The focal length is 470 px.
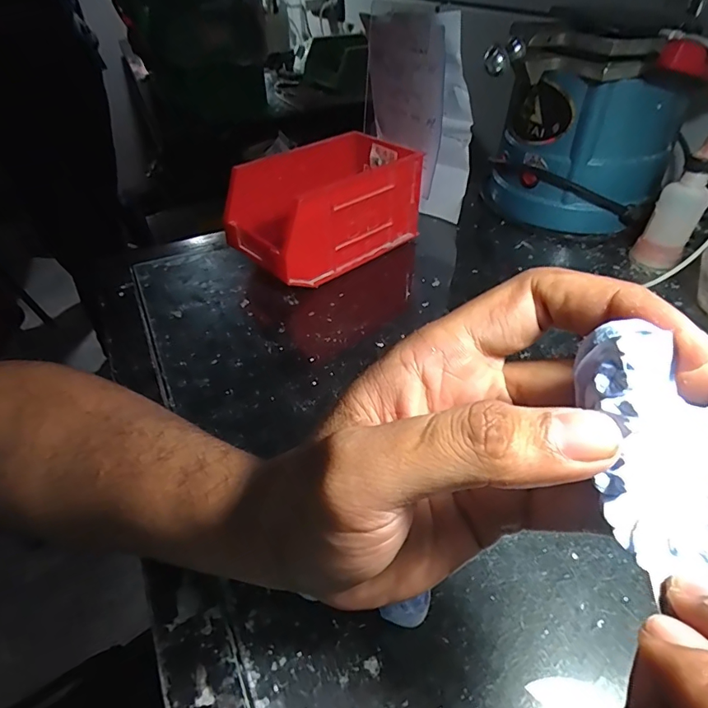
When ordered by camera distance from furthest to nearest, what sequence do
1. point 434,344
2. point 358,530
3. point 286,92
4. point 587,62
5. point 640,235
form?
point 286,92
point 640,235
point 587,62
point 434,344
point 358,530

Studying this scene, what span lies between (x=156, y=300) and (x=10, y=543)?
970 millimetres

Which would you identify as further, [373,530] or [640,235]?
[640,235]

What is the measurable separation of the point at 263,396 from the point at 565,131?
0.369 m

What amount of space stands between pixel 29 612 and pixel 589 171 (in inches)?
52.20

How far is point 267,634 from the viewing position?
0.716 ft

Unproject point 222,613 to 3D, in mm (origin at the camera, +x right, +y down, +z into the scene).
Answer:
(-63, 125, 226)

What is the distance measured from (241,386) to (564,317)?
0.808ft

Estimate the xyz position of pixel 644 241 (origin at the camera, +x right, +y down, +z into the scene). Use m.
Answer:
(0.270, -0.105, 0.437)

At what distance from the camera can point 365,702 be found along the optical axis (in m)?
0.198

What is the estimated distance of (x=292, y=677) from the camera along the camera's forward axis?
0.205 meters

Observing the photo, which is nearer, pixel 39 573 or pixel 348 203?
pixel 348 203

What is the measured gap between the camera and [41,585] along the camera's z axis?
1046 millimetres

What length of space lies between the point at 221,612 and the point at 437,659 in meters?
0.103

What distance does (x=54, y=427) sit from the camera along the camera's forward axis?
0.750ft

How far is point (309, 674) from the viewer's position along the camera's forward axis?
0.204 metres

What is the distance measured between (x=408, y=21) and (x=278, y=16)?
103.8cm

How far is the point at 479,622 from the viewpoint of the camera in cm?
22.0

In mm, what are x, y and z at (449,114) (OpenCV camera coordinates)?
(88, -220, 431)

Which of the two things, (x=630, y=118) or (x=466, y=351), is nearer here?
(x=466, y=351)

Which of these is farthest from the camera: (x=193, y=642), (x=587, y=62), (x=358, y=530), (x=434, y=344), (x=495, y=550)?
(x=587, y=62)

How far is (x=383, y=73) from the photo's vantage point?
1.503ft

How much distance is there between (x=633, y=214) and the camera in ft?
1.478
